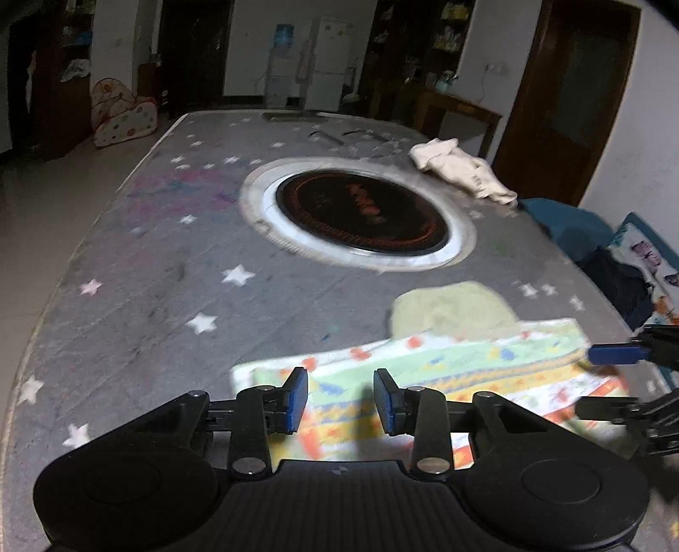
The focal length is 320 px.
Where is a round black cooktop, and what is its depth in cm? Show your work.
Position in the image: (368, 213)
Edges: (276, 192), (447, 231)
Size in the image = sqrt((447 - 276)^2 + (231 - 192)^2) = 175 px
Physical size ≈ 23.3 cm
Distance from the camera = focal length * physical size / size in the image = 320 * 23.3 / 175 = 42.6 cm
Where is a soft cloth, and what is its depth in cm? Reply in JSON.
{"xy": [437, 156], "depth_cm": 54.2}
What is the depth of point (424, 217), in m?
0.421
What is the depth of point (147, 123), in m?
2.369
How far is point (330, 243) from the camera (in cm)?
32.4
